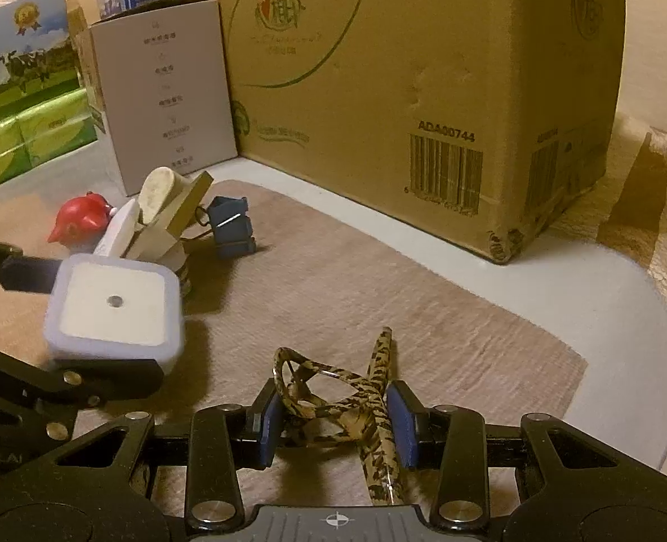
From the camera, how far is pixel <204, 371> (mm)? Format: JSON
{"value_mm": 200}

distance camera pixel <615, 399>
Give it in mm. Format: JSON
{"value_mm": 167}

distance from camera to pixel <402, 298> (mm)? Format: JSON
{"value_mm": 234}

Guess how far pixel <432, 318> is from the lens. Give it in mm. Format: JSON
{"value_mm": 219}

